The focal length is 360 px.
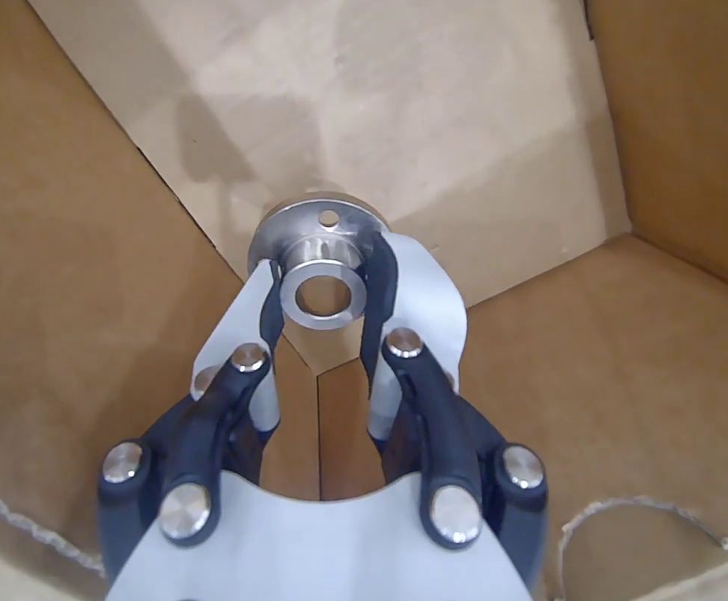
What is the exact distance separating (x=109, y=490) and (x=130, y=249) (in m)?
0.096

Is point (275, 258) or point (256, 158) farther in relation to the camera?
point (256, 158)

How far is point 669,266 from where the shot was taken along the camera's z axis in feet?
0.609

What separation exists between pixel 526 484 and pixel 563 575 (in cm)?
8.6

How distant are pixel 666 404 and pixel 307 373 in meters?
0.186

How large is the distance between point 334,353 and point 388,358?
0.520ft

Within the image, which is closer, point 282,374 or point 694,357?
point 694,357

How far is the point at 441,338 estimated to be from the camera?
9.5cm

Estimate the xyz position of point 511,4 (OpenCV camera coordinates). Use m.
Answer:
(0.067, -0.133, 0.147)

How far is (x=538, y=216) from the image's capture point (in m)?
0.204

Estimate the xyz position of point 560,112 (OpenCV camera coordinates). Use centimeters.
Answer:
(9.9, -9.5, 17.5)

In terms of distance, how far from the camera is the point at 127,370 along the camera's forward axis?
0.355 ft

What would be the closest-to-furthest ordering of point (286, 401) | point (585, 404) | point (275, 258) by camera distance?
point (275, 258) → point (585, 404) → point (286, 401)

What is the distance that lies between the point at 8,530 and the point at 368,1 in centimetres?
20.8

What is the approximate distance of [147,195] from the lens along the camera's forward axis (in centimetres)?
15.4

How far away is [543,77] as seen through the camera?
0.542ft

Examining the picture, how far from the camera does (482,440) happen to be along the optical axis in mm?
80

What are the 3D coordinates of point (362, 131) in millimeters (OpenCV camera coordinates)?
(-2, -83, 169)

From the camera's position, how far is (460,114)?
0.170 m

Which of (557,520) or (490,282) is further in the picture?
(490,282)

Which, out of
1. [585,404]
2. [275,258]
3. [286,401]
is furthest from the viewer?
[286,401]

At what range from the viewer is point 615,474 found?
136mm

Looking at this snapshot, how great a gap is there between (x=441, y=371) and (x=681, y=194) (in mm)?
166
